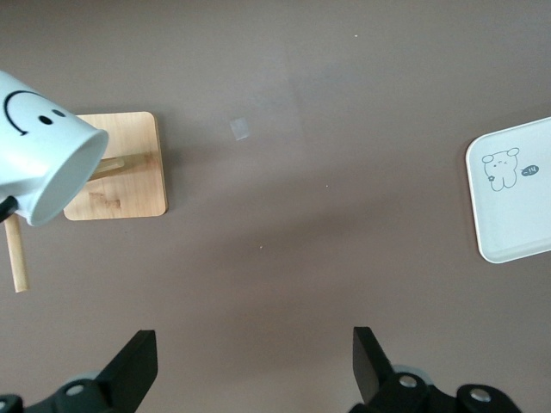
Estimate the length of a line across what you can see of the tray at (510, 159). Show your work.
Physical size ≈ 21.8 cm
Opposite edges: (508, 129), (508, 261)
Apparent size = 261 - 129 = 132 px
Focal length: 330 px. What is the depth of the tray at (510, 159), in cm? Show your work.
Depth = focal length × physical size / apparent size = 330 × 21.8 / 132 = 54.5 cm
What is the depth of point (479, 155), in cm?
52.3
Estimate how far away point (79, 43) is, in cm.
47.8
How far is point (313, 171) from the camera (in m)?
0.53
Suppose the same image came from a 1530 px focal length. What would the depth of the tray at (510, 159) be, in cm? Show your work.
Depth = focal length × physical size / apparent size = 1530 × 21.8 / 132 = 252.7 cm
